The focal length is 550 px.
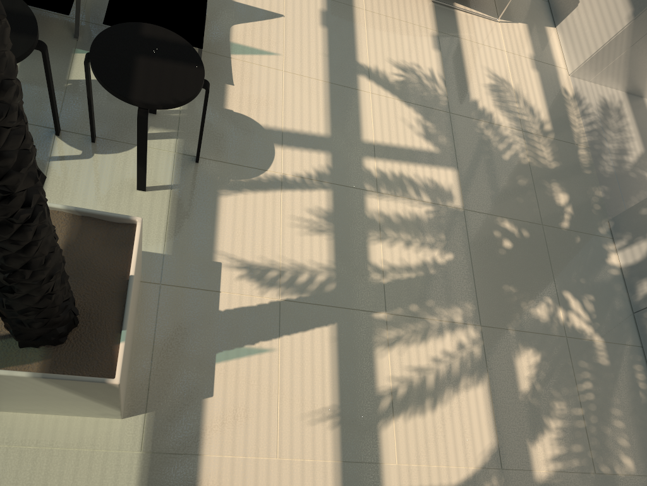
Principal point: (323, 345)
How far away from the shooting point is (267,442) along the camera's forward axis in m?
3.50

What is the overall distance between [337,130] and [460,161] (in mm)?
1204

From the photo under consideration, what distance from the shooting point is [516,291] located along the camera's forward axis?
15.3 feet

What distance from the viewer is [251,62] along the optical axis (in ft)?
15.6

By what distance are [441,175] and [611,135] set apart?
2433 millimetres

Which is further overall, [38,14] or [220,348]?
[38,14]

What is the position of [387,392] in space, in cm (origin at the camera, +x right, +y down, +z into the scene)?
(45, 33, 390)

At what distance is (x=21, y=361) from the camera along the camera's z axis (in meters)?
2.66

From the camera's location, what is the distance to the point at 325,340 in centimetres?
391

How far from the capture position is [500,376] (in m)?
4.25

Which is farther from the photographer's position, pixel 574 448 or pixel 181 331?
pixel 574 448

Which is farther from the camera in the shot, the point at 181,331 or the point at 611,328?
the point at 611,328

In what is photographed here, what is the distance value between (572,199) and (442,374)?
2.57 m

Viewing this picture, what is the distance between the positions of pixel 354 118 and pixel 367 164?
50cm

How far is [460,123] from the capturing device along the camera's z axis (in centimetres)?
528

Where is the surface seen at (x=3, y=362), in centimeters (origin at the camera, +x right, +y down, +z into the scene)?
(-153, 8, 263)

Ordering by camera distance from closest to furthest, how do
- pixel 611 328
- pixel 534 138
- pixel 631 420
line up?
pixel 631 420 → pixel 611 328 → pixel 534 138

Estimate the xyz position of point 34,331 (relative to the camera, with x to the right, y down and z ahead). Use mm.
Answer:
(-1333, -63, 2540)

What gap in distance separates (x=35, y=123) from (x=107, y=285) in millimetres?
1790

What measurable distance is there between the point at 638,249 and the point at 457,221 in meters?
1.76

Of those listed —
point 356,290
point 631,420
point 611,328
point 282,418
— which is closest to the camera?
point 282,418

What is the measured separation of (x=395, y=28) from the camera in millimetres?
5549

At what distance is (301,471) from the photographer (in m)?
3.49
